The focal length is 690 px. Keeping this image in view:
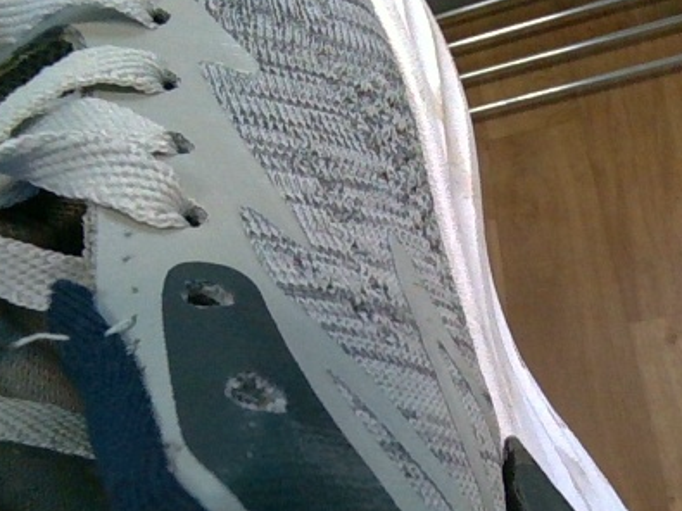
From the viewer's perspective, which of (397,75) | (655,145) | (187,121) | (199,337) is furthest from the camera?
(655,145)

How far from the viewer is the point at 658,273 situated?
0.564 metres

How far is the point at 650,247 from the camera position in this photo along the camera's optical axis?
57.9 centimetres

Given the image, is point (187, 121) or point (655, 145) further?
point (655, 145)

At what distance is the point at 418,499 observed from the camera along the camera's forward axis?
2.67 inches

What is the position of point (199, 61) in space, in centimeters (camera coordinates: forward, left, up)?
(9.7, 1.9, 2.6)

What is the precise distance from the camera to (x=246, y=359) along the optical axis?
66 millimetres

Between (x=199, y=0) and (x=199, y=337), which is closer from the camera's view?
(x=199, y=337)

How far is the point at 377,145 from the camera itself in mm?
101

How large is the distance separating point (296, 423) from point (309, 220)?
0.028 meters

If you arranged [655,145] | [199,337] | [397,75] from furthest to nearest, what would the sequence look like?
1. [655,145]
2. [397,75]
3. [199,337]

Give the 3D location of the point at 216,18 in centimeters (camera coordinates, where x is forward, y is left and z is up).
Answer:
(10.3, 1.7, 3.4)

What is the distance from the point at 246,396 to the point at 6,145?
4.0 cm

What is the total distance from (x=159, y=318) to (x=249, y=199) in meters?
0.020

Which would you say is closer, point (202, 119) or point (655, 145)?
point (202, 119)

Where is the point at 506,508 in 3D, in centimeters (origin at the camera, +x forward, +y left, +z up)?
(7.3, -1.8, -2.8)

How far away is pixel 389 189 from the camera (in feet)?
0.320

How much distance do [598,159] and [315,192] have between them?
0.610 metres

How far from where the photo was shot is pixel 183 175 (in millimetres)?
80

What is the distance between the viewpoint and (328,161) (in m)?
0.092

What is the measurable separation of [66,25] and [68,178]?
3.4 cm

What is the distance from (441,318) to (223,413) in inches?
1.39

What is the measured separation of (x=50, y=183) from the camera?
0.078 meters
